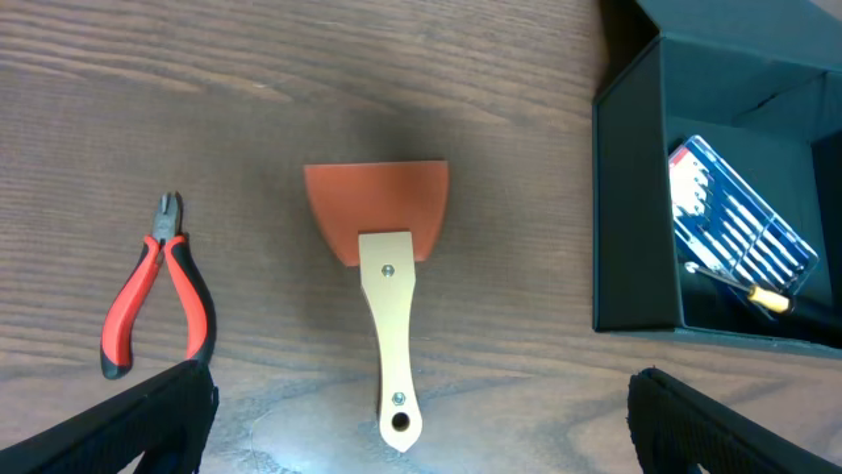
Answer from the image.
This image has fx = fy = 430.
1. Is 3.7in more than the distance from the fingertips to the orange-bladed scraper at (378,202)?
Nope.
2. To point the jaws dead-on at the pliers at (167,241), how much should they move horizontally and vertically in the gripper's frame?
Left by 6.0in, then down by 1.6in.
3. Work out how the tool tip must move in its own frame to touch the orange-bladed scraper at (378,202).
Left by 1.2in, then down by 1.2in, then forward by 7.6in.
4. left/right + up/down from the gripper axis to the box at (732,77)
Right by 8.3in, then up by 1.7in.
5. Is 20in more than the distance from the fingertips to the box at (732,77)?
Yep.
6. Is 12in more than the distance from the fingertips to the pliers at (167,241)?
Yep.
